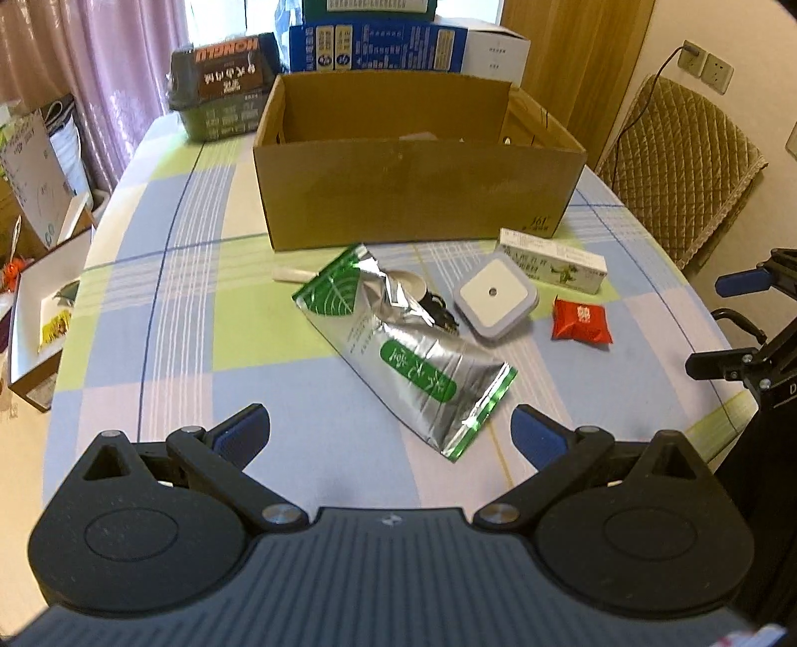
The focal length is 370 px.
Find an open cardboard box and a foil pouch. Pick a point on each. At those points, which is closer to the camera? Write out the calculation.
Open cardboard box: at (419, 199), depth ≈ 35.4 cm
Foil pouch: at (399, 349), depth ≈ 26.8 cm
Depths: 26.8 < 35.4
Closer: foil pouch
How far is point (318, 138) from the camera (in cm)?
48.5
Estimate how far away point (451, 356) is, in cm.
26.8
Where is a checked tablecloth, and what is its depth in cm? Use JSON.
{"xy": [165, 319], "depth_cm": 31.9}
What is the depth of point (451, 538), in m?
0.05
